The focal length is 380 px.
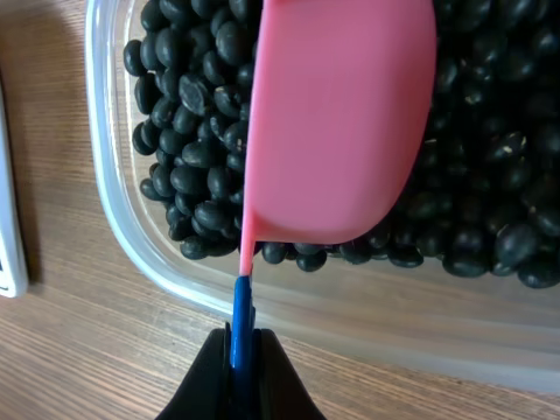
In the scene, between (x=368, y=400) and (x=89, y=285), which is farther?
(x=89, y=285)

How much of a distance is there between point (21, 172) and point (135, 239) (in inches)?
7.89

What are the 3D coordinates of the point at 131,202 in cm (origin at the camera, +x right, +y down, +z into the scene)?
(-4.9, -0.3, 12.0)

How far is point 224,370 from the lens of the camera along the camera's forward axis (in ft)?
0.234

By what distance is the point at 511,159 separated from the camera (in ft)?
0.336

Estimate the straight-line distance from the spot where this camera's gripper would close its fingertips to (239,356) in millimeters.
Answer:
19

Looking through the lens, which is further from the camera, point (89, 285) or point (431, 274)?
point (89, 285)

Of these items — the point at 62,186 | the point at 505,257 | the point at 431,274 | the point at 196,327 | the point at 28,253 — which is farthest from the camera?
the point at 28,253

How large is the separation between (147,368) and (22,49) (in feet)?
0.736

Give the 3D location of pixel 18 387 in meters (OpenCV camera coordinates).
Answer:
(-0.235, 0.160, 0.315)

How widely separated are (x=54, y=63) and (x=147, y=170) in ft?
0.517

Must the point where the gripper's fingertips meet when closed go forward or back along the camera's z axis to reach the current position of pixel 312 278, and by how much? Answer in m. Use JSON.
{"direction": "forward", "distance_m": 0.081}

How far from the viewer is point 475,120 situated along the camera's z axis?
107 millimetres

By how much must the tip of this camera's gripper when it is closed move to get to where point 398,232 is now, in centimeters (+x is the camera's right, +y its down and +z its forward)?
(4.3, -2.8, 1.9)

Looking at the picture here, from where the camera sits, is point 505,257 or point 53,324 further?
point 53,324

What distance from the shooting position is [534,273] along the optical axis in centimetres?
9.6

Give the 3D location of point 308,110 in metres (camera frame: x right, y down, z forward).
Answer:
(0.006, -0.022, 0.084)

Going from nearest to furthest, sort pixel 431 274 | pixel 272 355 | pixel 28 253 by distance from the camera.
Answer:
1. pixel 272 355
2. pixel 431 274
3. pixel 28 253

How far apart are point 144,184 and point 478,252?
0.100m

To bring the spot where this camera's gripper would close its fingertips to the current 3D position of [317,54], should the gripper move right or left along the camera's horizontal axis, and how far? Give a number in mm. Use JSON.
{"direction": "right", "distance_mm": 17}

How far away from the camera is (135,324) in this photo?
23.2 centimetres

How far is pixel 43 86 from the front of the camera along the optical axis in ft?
0.754

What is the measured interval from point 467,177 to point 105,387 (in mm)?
268

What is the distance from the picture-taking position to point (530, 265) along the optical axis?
0.097 metres

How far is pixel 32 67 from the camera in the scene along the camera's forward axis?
23.1 cm

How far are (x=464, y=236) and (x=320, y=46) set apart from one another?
62 mm

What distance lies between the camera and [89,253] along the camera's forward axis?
0.787 ft
